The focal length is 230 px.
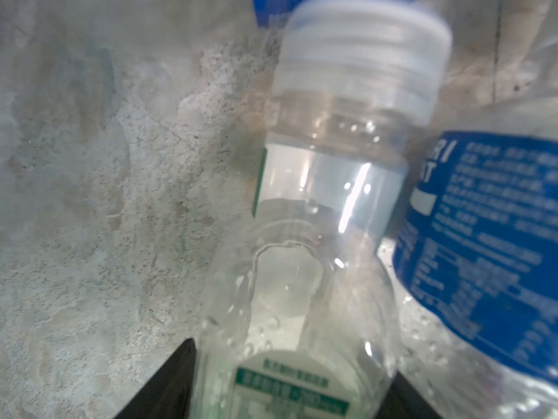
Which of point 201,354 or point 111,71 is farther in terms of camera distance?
point 111,71

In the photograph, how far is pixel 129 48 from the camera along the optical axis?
0.295 ft

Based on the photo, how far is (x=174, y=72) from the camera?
92 mm

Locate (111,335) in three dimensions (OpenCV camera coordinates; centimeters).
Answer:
(-9.8, 6.9, 13.3)

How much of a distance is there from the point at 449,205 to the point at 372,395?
5.0cm

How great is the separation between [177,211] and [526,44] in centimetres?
14.4

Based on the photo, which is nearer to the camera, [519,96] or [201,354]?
[201,354]

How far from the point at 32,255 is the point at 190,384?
111 mm

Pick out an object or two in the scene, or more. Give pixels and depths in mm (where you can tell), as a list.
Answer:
- blue-labelled bottle [509, 254]: 51 mm
- clear white-capped bottle [327, 189]

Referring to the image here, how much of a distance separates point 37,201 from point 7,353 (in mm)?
109

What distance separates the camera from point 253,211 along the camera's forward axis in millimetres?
99

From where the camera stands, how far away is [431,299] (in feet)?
0.218

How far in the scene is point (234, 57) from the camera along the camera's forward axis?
0.089 metres

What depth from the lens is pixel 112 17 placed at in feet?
0.286

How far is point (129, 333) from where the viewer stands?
0.132 metres

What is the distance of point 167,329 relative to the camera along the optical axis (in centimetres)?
13.0

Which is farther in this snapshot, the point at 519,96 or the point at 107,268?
the point at 107,268

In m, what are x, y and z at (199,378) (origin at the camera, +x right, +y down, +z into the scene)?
(-0.022, 0.044, 0.064)
